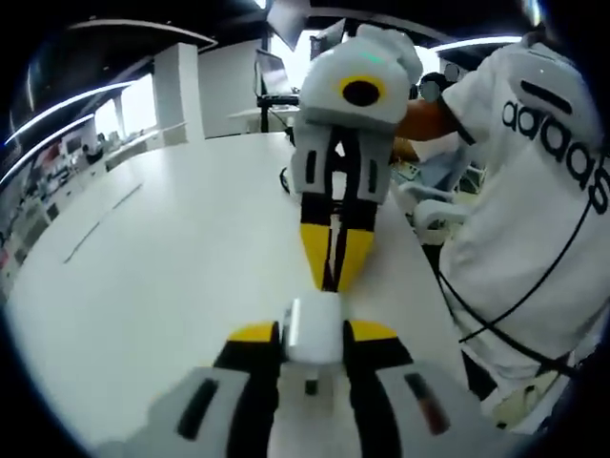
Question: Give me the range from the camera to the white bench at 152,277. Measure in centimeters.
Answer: 16.2 cm

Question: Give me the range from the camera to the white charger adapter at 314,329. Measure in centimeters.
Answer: 9.5 cm

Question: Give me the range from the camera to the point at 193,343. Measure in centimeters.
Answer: 11.5 cm

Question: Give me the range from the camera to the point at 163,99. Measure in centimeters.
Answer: 273.7 cm

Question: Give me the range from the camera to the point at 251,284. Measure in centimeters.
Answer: 16.6 cm

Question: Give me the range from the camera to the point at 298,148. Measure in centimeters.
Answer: 14.2 cm

